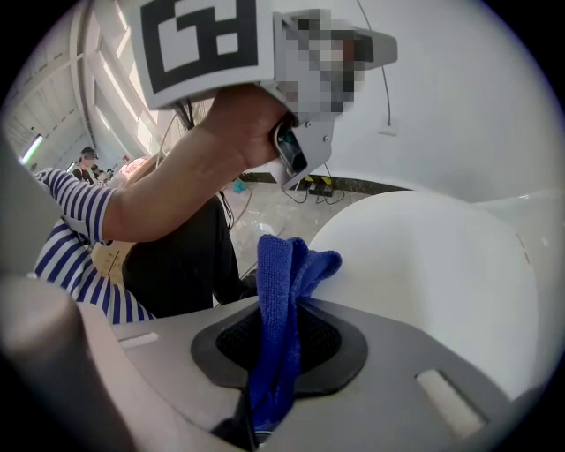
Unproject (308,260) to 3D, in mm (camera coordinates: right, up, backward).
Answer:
(21, -28, -109)

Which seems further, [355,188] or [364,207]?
[355,188]

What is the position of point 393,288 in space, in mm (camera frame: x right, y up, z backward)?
(114, -64, -109)

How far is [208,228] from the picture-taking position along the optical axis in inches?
9.25

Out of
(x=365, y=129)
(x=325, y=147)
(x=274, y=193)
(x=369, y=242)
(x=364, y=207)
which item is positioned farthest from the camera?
(x=274, y=193)

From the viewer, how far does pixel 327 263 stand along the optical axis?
0.125 metres

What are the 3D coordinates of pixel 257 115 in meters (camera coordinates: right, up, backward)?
(-0.018, 0.078, -0.076)

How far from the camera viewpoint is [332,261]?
0.126m

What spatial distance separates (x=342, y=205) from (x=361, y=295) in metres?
0.672

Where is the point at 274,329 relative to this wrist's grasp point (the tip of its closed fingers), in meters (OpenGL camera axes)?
(0.001, -0.014, 0.032)

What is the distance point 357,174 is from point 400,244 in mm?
674

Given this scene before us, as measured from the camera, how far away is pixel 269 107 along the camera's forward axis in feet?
0.242

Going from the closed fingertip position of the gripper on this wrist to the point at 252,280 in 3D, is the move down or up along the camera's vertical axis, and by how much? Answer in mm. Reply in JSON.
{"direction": "down", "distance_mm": 160}

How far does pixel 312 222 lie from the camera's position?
0.694m

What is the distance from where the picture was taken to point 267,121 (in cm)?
8.1

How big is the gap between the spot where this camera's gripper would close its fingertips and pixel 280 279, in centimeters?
2.9

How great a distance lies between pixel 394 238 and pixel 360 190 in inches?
27.35

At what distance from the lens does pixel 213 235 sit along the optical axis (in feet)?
0.812

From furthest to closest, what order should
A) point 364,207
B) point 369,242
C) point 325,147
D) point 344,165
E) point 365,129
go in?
point 344,165
point 365,129
point 364,207
point 369,242
point 325,147

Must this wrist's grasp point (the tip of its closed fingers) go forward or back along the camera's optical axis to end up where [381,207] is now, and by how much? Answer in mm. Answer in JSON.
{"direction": "forward", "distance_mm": 55}

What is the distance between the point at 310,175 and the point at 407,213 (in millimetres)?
705

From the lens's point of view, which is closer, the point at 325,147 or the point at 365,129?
the point at 325,147

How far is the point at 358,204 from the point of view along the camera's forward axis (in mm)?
174

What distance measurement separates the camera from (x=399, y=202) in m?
0.158

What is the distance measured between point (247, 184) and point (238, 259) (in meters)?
0.639

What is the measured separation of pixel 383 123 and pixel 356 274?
67.3 centimetres

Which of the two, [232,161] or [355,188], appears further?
[355,188]
